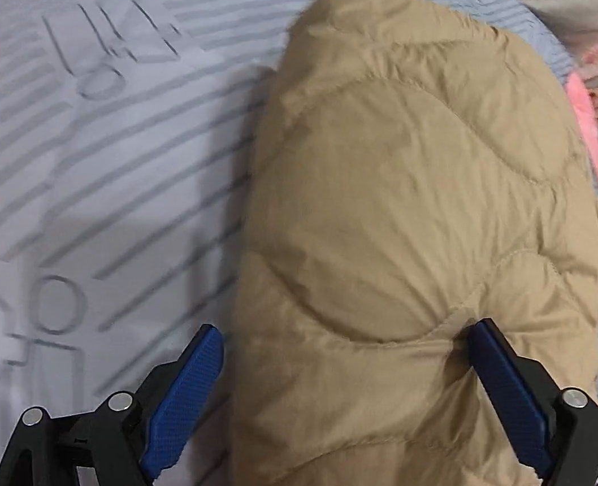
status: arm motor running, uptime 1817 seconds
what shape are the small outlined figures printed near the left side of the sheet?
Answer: circles
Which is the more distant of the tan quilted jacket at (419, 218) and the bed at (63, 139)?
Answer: bed
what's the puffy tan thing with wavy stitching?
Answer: a folded quilted jacket or blanket
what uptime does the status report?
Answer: 1817 seconds
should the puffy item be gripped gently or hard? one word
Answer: gently
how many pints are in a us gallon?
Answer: there are 8 pints in a us gallon.
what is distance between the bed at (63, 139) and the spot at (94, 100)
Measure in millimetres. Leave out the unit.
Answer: 26
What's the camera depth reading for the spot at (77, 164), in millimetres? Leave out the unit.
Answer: 131
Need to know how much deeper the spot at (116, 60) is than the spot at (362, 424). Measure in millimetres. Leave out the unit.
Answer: 64
